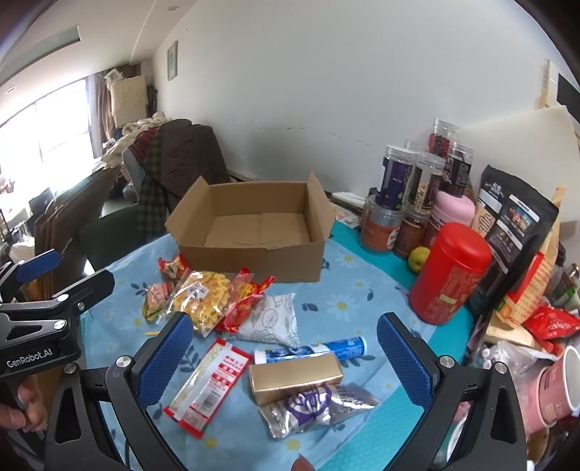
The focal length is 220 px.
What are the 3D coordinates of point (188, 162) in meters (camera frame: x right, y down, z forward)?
(-0.425, -0.372, 0.860)

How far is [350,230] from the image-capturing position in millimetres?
535

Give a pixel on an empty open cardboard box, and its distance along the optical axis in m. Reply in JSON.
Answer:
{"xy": [254, 263], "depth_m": 0.343}

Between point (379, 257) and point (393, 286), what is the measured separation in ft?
0.291

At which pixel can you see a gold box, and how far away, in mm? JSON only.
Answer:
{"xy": [295, 377], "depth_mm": 211}

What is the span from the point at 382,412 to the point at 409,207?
0.371 metres

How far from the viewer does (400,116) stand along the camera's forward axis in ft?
1.480

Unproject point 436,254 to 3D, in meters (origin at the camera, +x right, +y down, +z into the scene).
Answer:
(0.225, 0.010, 0.280)

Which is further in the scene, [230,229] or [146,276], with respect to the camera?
[230,229]

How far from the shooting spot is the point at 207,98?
1.130 m

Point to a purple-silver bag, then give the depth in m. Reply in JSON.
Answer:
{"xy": [319, 406], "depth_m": 0.188}

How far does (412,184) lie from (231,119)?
3.355 feet

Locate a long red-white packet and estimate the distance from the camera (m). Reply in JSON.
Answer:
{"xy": [210, 384], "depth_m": 0.227}

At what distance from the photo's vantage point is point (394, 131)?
48.4 cm

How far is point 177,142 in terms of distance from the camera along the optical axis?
802 mm

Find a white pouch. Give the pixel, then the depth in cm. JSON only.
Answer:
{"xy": [272, 319], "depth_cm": 28.7}

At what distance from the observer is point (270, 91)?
0.746 meters

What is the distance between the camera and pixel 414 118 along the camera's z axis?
42.4 cm

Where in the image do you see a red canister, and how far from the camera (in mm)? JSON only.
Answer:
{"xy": [450, 275], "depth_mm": 255}

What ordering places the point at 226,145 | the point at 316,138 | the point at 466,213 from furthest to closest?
the point at 226,145 → the point at 316,138 → the point at 466,213

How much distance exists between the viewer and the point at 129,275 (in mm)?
361

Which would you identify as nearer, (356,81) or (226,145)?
(356,81)

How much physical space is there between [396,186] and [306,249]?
0.671 feet
